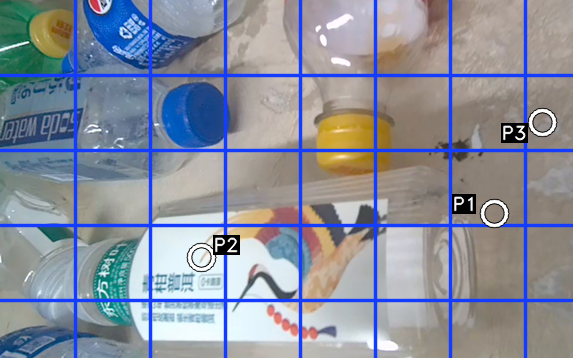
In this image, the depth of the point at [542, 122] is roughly 155 millimetres.
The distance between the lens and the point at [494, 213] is 162 millimetres.
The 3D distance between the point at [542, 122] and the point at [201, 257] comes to 138 millimetres.
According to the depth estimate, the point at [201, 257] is 169 millimetres from the camera.
